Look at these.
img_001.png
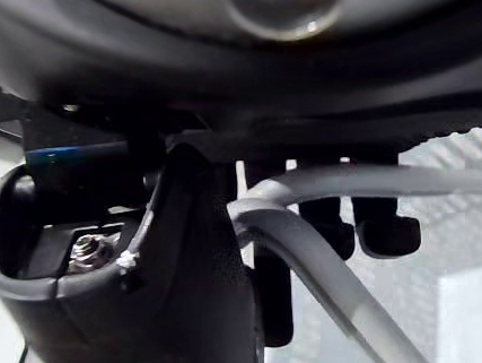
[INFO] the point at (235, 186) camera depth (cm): 11.5
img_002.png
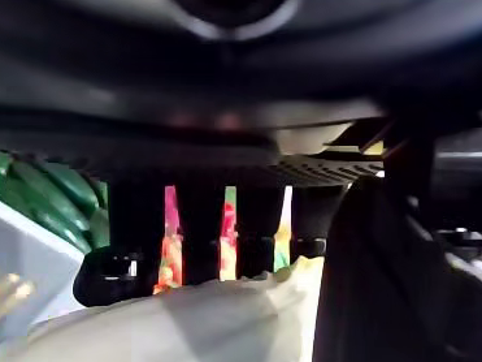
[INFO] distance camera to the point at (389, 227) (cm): 5.7
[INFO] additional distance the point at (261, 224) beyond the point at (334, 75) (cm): 8.5
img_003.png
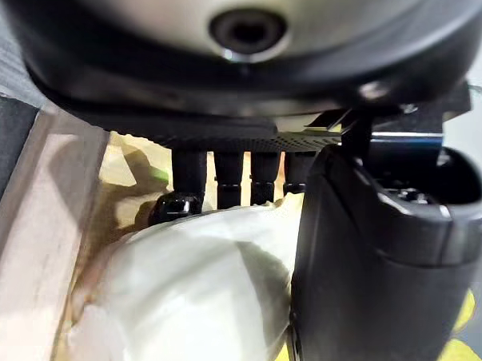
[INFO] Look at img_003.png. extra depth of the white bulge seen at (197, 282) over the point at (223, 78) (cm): 3.4
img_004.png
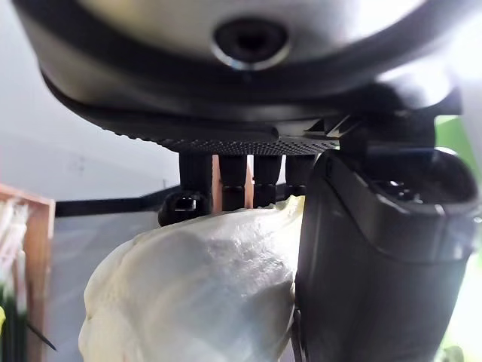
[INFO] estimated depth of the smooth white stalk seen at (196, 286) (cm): 8.2
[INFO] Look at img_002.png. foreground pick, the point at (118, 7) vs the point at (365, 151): point at (118, 7)
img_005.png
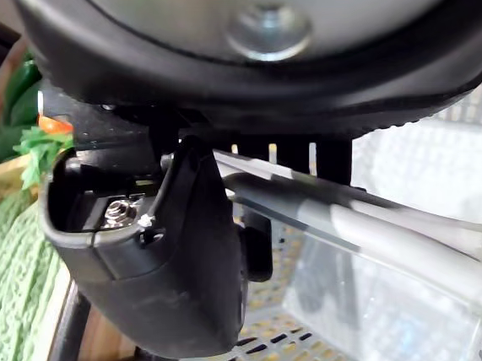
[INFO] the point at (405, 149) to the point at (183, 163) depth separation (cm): 21.7
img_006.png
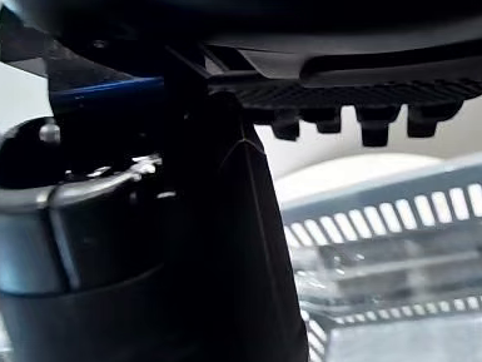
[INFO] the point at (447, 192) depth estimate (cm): 33.3
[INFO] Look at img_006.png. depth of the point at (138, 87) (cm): 6.2
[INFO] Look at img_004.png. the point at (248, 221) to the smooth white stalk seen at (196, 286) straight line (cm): 4.2
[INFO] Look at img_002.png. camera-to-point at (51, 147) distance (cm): 6.2
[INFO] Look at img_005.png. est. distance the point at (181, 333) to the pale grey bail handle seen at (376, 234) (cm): 5.7
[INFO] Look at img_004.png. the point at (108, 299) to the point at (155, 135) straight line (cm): 6.2
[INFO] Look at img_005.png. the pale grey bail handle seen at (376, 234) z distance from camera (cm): 6.8
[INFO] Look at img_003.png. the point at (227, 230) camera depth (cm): 9.8
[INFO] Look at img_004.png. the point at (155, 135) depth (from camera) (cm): 6.1
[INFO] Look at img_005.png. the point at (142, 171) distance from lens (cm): 6.2
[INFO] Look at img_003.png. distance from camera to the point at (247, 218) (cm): 10.6
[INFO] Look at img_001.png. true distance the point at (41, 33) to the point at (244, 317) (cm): 6.7
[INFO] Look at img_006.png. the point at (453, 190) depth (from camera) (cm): 33.8
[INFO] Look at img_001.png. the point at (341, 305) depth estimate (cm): 9.2
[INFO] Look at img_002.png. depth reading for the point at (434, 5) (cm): 4.3
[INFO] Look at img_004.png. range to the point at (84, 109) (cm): 5.2
